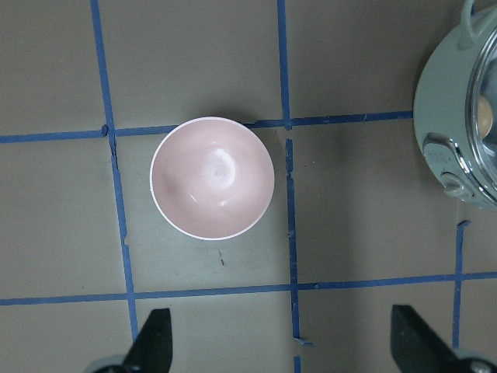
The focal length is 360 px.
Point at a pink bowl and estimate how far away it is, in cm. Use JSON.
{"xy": [213, 172], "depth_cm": 48.8}
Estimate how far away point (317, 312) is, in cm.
53.0
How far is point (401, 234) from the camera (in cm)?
50.9
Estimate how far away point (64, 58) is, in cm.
46.8
